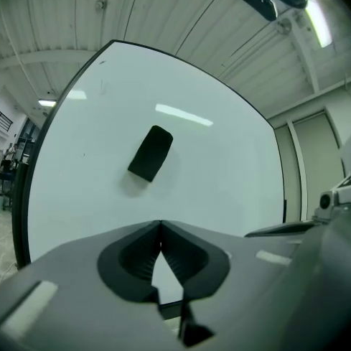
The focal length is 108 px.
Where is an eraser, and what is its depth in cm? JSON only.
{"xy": [151, 153], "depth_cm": 19.3}
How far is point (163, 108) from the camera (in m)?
0.228
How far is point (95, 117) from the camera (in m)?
0.175
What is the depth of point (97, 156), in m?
0.170
